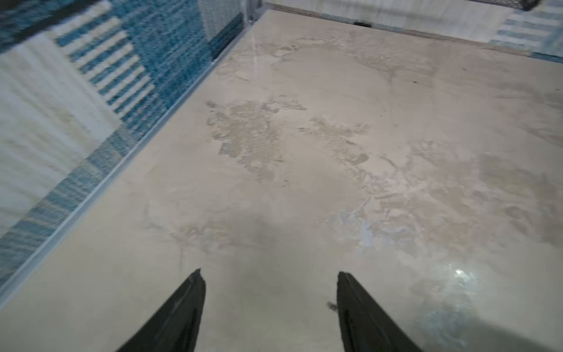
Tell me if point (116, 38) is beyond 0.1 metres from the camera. Yes.
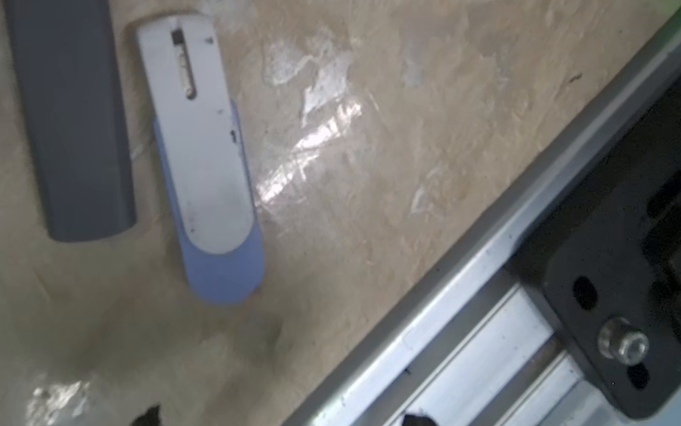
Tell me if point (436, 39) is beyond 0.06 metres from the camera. Yes.
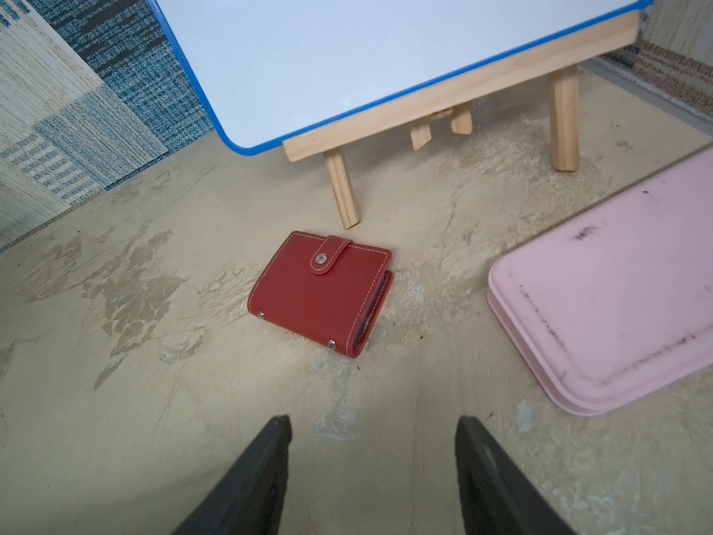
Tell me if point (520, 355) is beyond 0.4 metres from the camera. No.
